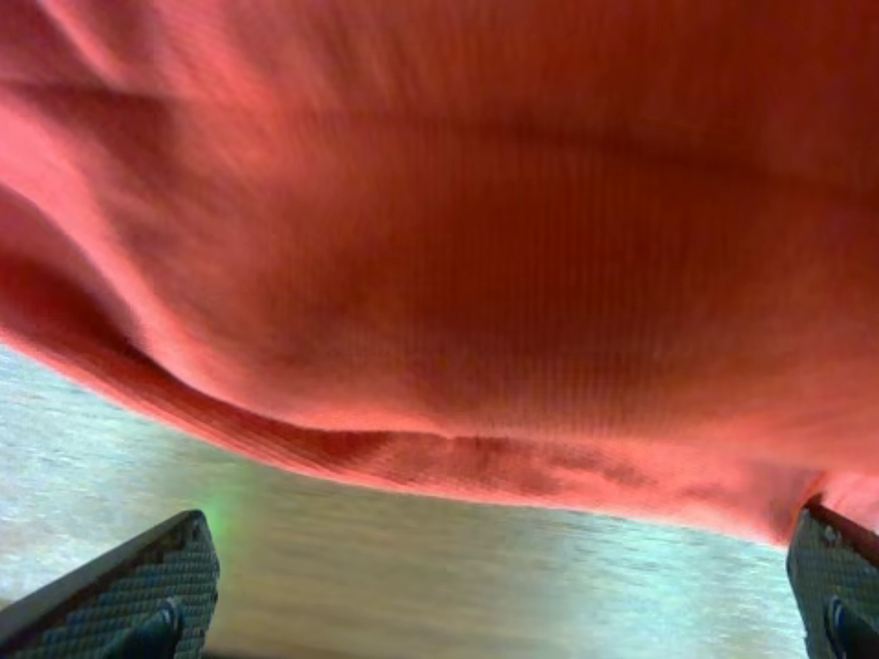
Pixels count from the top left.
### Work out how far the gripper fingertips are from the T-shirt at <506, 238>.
approx. 5.0 cm

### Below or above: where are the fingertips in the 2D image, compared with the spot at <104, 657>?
above

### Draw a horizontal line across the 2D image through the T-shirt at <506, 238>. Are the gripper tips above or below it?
below

